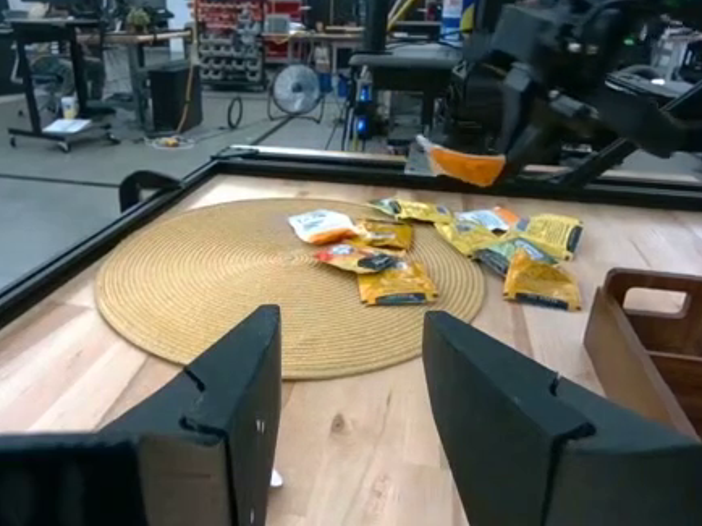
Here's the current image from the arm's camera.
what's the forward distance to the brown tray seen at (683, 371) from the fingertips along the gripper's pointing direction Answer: 172 millimetres
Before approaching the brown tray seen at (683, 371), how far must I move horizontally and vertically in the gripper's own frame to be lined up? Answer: right: 213 millimetres, then down: 126 millimetres
